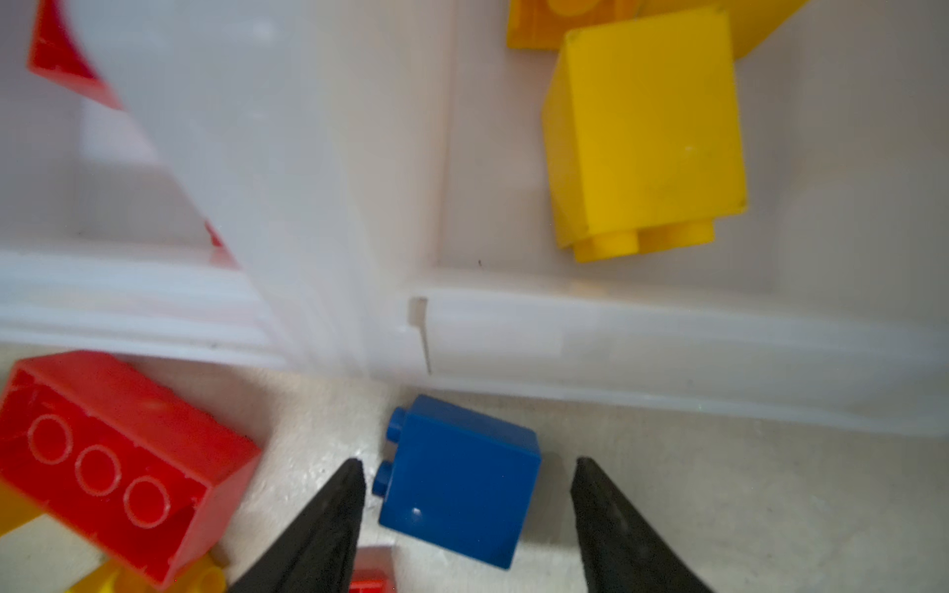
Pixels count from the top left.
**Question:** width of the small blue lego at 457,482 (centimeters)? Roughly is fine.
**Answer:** 4 cm.

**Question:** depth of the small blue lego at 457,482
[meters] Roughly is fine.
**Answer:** 0.09 m.

